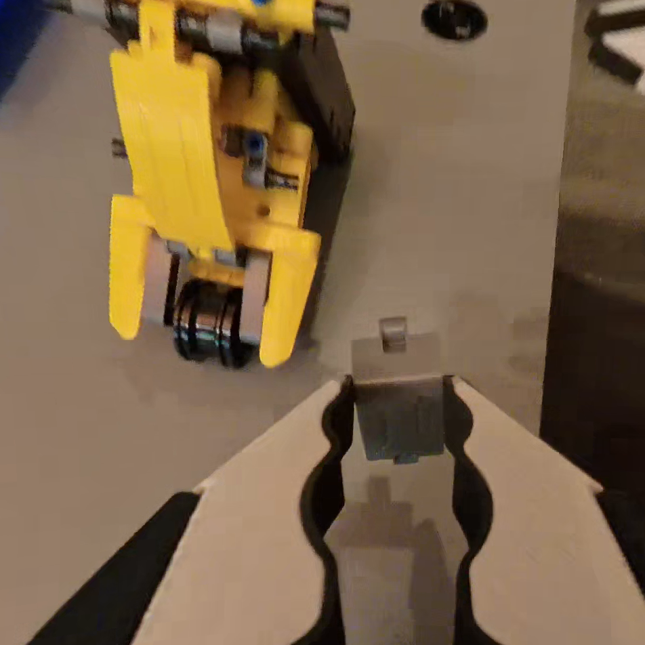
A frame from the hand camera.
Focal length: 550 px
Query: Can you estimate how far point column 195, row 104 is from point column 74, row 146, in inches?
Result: around 5.9 inches
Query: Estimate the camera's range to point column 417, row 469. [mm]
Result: around 193 millimeters
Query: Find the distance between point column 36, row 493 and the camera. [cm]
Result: around 20.0 centimeters
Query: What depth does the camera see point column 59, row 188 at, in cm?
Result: around 27.2 centimeters
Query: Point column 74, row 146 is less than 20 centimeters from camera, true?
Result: no
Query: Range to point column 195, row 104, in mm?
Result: around 158 millimeters
